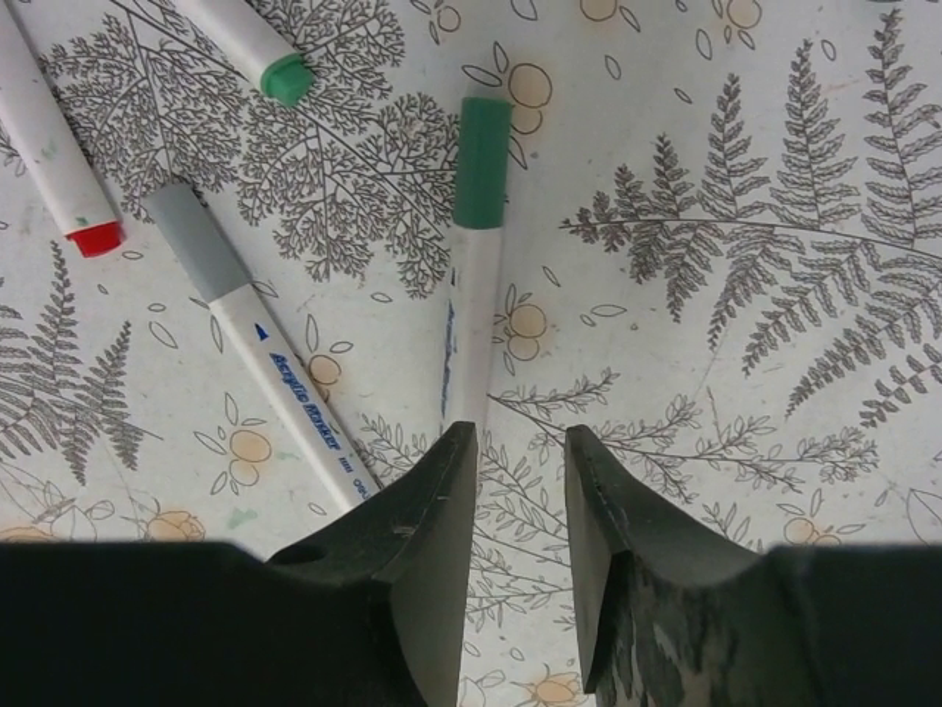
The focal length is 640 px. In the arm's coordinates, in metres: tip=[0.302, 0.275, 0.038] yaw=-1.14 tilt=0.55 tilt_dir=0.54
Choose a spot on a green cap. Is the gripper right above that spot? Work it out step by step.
Green cap: at (483, 162)
Going straight down, the gripper lands at: (530, 385)
Gap right in the image ≈ -0.011 m
Gap up in the image ≈ 0.061 m
Image right, in the arm's axes = (cos(yaw), sin(yaw)) = (cos(-1.14), sin(-1.14)) = (0.418, -0.909)
Image up, in the arm's axes = (-sin(yaw), cos(yaw)) = (0.909, 0.418)
Move = gap right × image right + gap up × image up = -0.011 × (0.418, -0.909) + 0.061 × (0.909, 0.418) = (0.051, 0.035) m
Target = tip + move = (0.302, 0.275) + (0.051, 0.035) = (0.353, 0.310) m
Distance to move = √(0.051² + 0.035²) = 0.062 m
Lined up (within 0.02 m)? 0.062 ≥ 0.02, so no
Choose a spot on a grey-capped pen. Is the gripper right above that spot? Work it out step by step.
Grey-capped pen: at (196, 243)
Going straight down, the gripper lands at: (530, 385)
Gap right in the image ≈ -0.088 m
Gap up in the image ≈ 0.041 m
Image right, in the arm's axes = (cos(yaw), sin(yaw)) = (cos(-1.14), sin(-1.14)) = (0.418, -0.909)
Image up, in the arm's axes = (-sin(yaw), cos(yaw)) = (0.909, 0.418)
Move = gap right × image right + gap up × image up = -0.088 × (0.418, -0.909) + 0.041 × (0.909, 0.418) = (0.000, 0.097) m
Target = tip + move = (0.302, 0.275) + (0.000, 0.097) = (0.302, 0.372) m
Distance to move = √(0.000² + 0.097²) = 0.097 m
Lined up (within 0.02 m)? 0.097 ≥ 0.02, so no
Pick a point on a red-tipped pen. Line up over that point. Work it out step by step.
Red-tipped pen: at (93, 236)
Going straight down, the gripper lands at: (530, 385)
Gap right in the image ≈ -0.116 m
Gap up in the image ≈ 0.043 m
Image right, in the arm's axes = (cos(yaw), sin(yaw)) = (cos(-1.14), sin(-1.14)) = (0.418, -0.909)
Image up, in the arm's axes = (-sin(yaw), cos(yaw)) = (0.909, 0.418)
Move = gap right × image right + gap up × image up = -0.116 × (0.418, -0.909) + 0.043 × (0.909, 0.418) = (-0.009, 0.123) m
Target = tip + move = (0.302, 0.275) + (-0.009, 0.123) = (0.293, 0.398) m
Distance to move = √((-0.009)² + 0.123²) = 0.123 m
Already lined up (within 0.02 m)? 0.123 ≥ 0.02, so no
